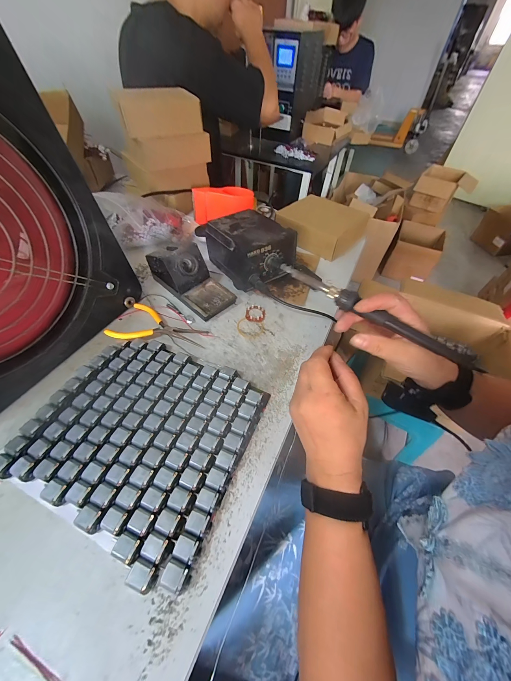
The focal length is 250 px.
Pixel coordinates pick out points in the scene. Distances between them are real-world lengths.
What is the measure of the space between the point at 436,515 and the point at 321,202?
0.585 metres

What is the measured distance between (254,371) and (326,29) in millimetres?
1776

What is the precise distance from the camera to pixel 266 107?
0.699 m

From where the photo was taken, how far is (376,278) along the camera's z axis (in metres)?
1.794

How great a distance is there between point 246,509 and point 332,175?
1.778 metres

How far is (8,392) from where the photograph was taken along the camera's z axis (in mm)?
311

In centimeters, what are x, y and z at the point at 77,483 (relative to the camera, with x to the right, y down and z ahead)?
(-17.8, 14.4, 25.3)

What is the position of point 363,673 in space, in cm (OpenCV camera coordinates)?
(7.4, 22.6, 17.1)

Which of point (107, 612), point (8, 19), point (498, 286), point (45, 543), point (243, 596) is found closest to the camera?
point (107, 612)

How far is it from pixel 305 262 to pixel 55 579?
56.6 cm

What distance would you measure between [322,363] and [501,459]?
6.59 inches

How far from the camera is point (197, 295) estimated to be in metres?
0.439

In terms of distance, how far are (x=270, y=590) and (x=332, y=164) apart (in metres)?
1.786

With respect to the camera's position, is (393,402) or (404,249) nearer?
(393,402)

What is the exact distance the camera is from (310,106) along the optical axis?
51.44 inches

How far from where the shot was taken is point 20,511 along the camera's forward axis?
0.246 meters

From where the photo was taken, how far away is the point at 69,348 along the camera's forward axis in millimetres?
359

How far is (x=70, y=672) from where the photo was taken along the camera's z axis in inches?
7.39

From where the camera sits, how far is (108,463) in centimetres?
26.5

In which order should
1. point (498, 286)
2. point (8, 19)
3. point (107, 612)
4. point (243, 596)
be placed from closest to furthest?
point (107, 612)
point (243, 596)
point (8, 19)
point (498, 286)

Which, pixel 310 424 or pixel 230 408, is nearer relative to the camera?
pixel 310 424

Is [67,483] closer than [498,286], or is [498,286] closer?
[67,483]

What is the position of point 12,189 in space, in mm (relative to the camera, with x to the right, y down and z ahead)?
(-256, -159, 266)
